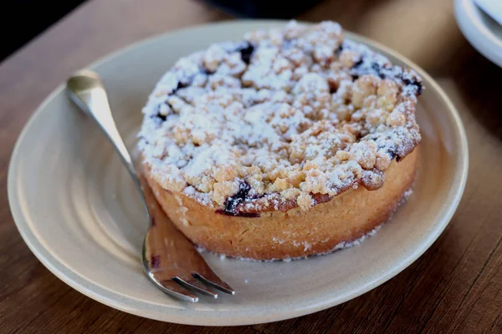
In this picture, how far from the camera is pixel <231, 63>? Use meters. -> 0.336 meters.
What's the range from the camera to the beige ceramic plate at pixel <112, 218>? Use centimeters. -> 31.3 centimeters.
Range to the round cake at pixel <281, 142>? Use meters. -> 0.294 meters.
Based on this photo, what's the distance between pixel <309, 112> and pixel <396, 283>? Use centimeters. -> 7.5 centimeters.
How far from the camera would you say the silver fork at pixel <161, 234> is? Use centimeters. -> 29.3 centimeters.
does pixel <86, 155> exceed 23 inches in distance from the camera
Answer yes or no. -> No.
